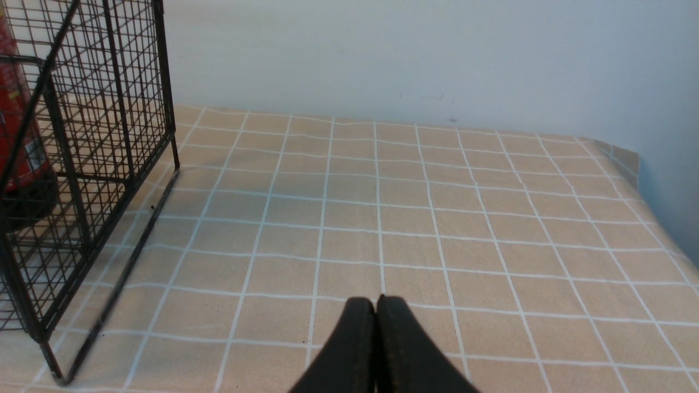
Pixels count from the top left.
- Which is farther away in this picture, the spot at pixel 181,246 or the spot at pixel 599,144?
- The spot at pixel 599,144.
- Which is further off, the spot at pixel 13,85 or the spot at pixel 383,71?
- The spot at pixel 383,71.
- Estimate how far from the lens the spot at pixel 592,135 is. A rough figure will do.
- 61 cm.
